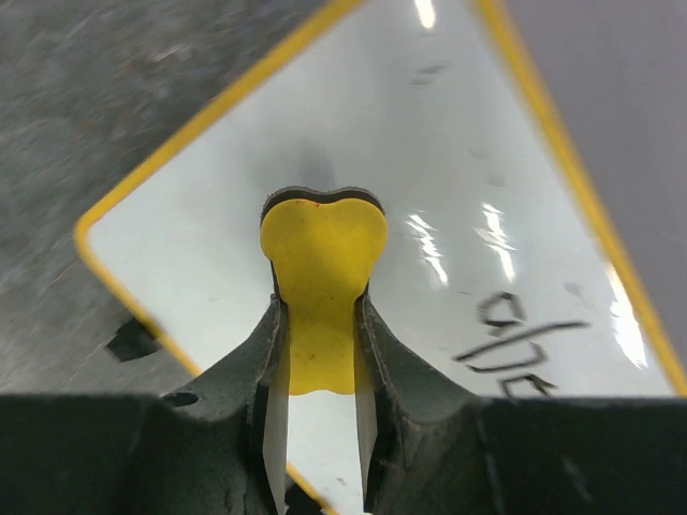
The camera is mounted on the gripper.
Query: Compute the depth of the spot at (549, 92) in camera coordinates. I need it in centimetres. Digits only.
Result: 26.5
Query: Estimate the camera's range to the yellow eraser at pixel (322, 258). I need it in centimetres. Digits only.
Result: 13.6
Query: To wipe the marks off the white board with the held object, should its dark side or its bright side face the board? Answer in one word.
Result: Dark
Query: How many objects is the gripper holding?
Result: The gripper is holding one object.
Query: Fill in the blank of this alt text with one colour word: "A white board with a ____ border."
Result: Yellow
